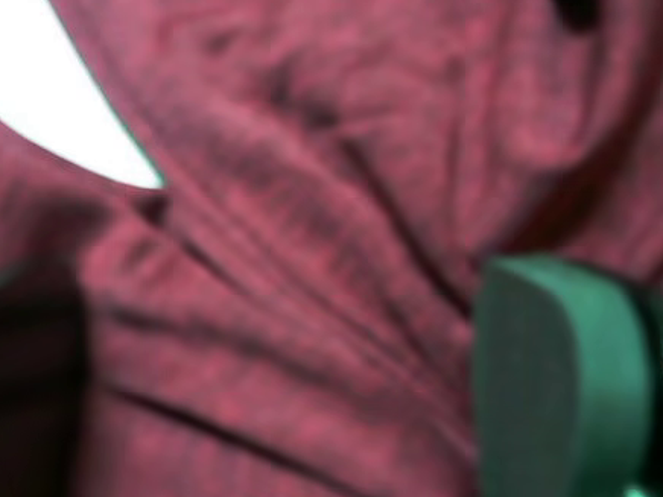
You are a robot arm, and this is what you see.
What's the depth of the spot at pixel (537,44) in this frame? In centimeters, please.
14.0 cm from the camera.
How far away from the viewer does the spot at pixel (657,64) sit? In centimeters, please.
I'd say 13.9 cm.
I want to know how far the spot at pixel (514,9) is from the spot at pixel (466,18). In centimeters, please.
Just about 0.8 cm.
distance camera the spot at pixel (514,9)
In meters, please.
Around 0.144 m.
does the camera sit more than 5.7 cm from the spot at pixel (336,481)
Yes
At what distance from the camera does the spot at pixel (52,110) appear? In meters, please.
About 0.136 m.
